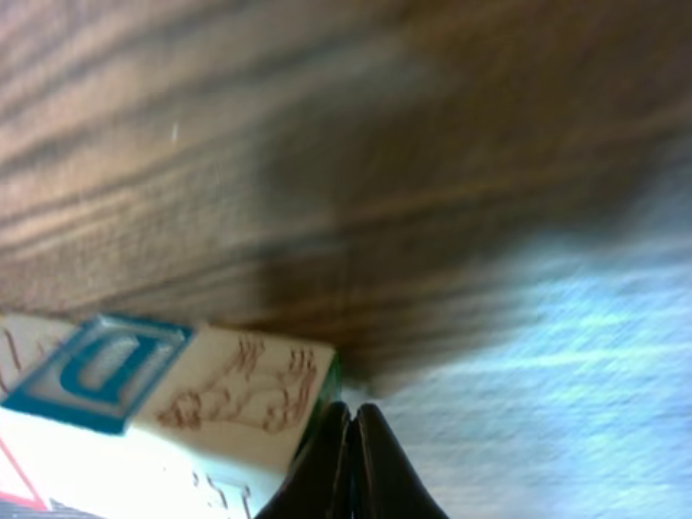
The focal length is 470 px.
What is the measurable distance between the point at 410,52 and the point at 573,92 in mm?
22

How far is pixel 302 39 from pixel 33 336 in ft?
0.325

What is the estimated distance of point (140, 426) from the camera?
0.086 metres

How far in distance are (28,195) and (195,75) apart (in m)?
0.051

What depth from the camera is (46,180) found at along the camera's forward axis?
93mm

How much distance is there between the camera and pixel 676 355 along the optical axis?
0.251 feet

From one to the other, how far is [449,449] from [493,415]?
0.051 feet

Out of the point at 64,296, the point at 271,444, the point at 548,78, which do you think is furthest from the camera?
the point at 64,296

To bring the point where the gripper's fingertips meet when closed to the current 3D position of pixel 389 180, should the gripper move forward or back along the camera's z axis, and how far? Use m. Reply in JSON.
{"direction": "back", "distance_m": 0.021}

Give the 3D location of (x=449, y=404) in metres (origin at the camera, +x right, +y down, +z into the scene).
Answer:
(0.021, 0.030, 0.096)

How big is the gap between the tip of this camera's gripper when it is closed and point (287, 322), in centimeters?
2.5

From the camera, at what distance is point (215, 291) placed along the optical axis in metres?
0.097

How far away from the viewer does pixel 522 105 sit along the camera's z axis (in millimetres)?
63

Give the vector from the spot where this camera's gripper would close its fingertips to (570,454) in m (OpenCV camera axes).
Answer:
(0.045, 0.006, 0.000)

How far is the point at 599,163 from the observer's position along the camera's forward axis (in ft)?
0.210

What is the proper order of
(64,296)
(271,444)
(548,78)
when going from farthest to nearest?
(64,296), (271,444), (548,78)

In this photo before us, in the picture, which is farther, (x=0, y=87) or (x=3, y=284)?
(x=3, y=284)

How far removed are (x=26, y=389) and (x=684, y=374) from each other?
0.406 feet

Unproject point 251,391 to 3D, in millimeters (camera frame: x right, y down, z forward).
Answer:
(-18, 25, 90)

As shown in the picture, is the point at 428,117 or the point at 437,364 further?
the point at 437,364

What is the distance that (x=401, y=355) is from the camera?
0.093 m

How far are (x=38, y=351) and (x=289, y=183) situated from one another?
79mm

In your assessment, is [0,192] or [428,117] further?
[0,192]

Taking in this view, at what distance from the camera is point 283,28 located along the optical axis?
66 mm

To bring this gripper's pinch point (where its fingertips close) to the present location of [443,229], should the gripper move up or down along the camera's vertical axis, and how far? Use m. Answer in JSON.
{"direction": "up", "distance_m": 0.039}

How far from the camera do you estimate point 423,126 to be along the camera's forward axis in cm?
6.8

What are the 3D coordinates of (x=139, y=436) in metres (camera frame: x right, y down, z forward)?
(-0.038, 0.032, 0.085)
